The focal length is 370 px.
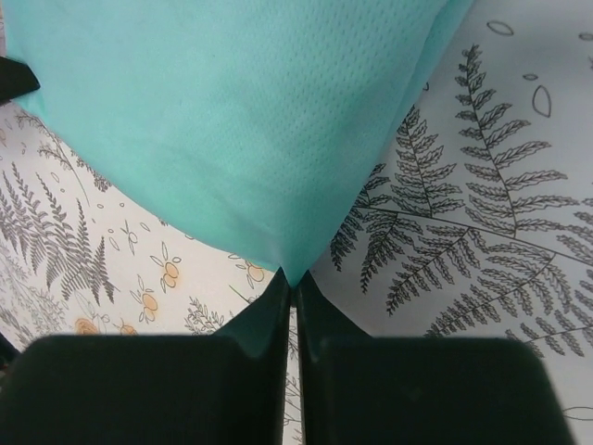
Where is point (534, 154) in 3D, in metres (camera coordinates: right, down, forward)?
(0.066, -0.020, 0.100)

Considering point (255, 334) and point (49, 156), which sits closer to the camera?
point (255, 334)

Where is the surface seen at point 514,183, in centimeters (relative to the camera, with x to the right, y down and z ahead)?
(6.3, -1.3, 10.5)

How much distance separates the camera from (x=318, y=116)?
0.371 feet

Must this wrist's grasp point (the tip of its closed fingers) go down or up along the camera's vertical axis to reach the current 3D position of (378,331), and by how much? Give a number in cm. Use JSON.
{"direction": "down", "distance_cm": 2.2}

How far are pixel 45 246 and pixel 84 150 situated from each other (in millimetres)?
119

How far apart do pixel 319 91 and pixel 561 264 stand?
8.8cm

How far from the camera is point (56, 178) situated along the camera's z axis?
22.6cm

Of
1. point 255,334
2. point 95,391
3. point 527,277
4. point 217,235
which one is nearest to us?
point 95,391

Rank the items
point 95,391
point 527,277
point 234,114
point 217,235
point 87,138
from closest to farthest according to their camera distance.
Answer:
point 95,391
point 527,277
point 234,114
point 217,235
point 87,138

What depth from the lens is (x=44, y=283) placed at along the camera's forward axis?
284mm

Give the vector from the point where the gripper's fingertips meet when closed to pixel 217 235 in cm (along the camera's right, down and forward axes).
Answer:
(-3.3, -1.5, 0.8)

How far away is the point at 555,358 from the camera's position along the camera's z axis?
0.114 m

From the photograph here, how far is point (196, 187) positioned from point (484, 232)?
0.355 ft

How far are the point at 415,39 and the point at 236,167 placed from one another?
72mm

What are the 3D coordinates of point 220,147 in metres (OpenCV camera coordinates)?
(-0.029, -0.030, 0.138)

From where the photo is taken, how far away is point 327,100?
0.363 feet

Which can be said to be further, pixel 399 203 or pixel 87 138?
pixel 87 138

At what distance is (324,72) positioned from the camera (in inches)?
4.27

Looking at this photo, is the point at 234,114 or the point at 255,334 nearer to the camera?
the point at 255,334

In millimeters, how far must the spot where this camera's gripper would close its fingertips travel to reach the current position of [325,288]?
15

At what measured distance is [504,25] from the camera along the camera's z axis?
9.4 centimetres

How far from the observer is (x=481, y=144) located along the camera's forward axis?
0.106 m

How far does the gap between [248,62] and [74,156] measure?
14.3 centimetres

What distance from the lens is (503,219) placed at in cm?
10.9

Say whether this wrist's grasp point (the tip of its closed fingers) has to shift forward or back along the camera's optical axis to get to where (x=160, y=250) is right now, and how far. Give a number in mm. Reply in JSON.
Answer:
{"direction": "forward", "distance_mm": 48}

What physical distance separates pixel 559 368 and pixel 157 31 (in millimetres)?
187
